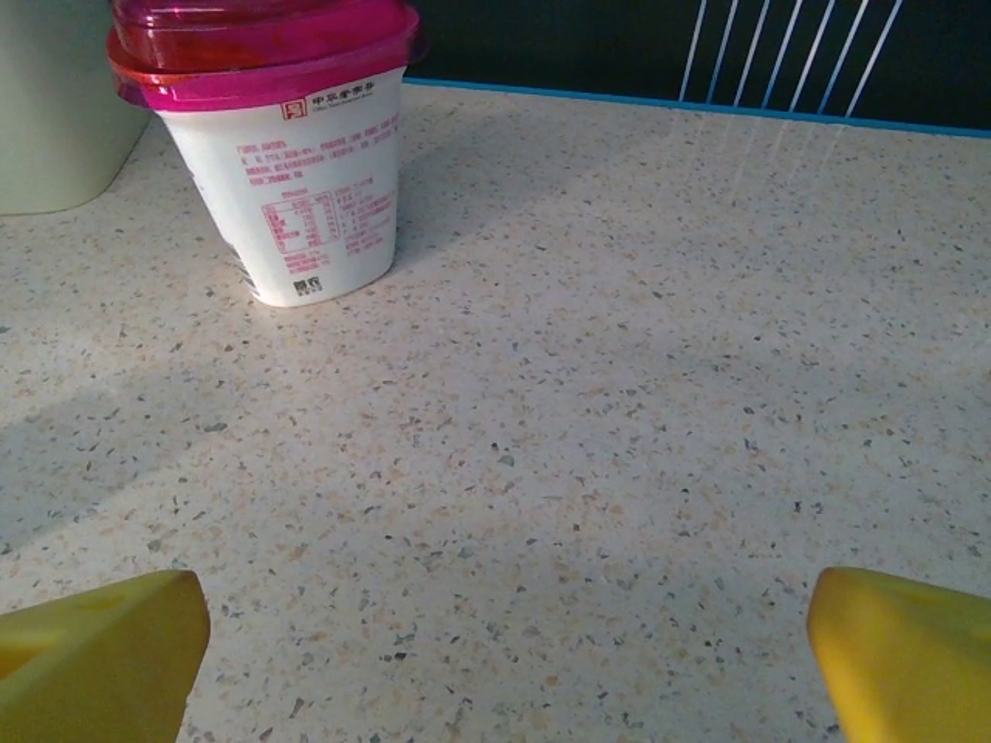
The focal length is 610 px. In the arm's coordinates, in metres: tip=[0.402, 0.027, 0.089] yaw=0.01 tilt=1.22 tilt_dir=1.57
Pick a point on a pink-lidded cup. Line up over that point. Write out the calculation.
Pink-lidded cup: pixel (271, 147)
Going straight down, the gripper lands at: (493, 732)
Error right in the picture ≈ -0.073 m
Error up in the picture ≈ 0.142 m
Picture right, in the arm's axes = (cos(yaw), sin(yaw)) = (cos(0.01), sin(0.01)) = (1.000, 0.010)
Picture up, in the arm's axes = (-sin(yaw), cos(yaw)) = (-0.010, 1.000)
Move = error right × picture right + error up × picture up = -0.073 × (1.000, 0.010) + 0.142 × (-0.010, 1.000) = (-0.074, 0.141) m
Goal = tip + move = (0.402, 0.027) + (-0.074, 0.141) = (0.328, 0.168) m
Distance to move = √((-0.074)² + 0.141²) = 0.159 m
Already lined up (within 0.02 m)? 0.159 ≥ 0.02, so no
